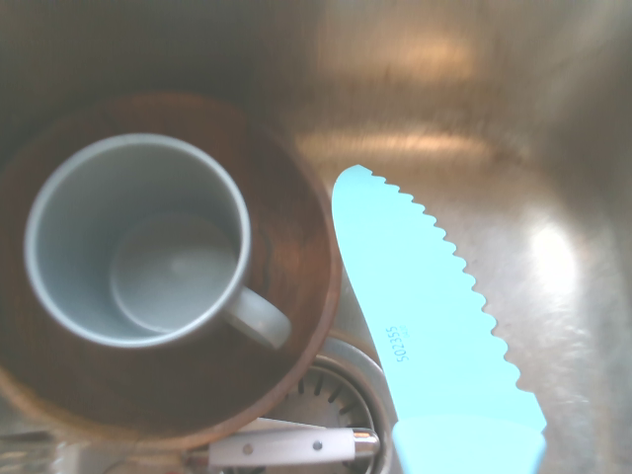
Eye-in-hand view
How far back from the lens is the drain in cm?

The depth of the drain is 32.9 centimeters.

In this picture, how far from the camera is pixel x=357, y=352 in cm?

The camera is separated from pixel x=357, y=352 by 33.2 centimeters.

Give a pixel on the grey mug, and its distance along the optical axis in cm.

x=137, y=242, 31.9 centimeters

